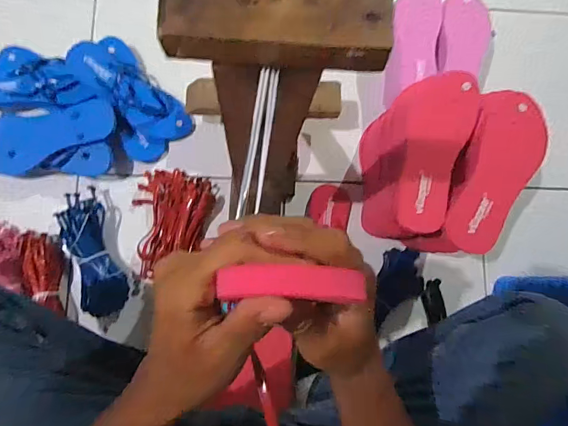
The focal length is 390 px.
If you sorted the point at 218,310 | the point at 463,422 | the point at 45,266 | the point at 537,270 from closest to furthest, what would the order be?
the point at 218,310, the point at 463,422, the point at 45,266, the point at 537,270

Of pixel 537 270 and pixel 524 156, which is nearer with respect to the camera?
pixel 524 156

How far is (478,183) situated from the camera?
0.567 meters

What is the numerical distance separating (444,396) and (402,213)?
9.03 inches

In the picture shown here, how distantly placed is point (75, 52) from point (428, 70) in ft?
2.083

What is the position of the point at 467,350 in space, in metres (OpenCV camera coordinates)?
(0.195, 0.146, 0.432)

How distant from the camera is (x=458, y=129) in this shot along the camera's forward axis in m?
0.574

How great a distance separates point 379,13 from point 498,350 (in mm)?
367

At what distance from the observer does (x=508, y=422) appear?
424mm

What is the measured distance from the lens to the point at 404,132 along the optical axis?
1.916 ft

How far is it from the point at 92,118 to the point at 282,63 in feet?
1.816

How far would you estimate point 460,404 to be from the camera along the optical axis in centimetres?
42.7

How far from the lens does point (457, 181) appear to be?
0.576 m

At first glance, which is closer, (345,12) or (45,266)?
(345,12)

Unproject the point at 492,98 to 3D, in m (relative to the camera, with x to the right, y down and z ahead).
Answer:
(0.305, -0.169, 0.588)

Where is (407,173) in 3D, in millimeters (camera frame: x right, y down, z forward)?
(173, -56, 560)

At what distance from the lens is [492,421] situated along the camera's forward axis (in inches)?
16.66

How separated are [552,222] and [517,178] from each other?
448mm

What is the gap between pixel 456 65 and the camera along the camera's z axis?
0.746 metres

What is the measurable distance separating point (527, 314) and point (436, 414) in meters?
0.143

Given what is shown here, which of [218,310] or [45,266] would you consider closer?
[218,310]

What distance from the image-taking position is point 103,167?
69.5 centimetres

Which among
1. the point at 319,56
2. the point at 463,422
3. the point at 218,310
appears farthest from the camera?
the point at 463,422
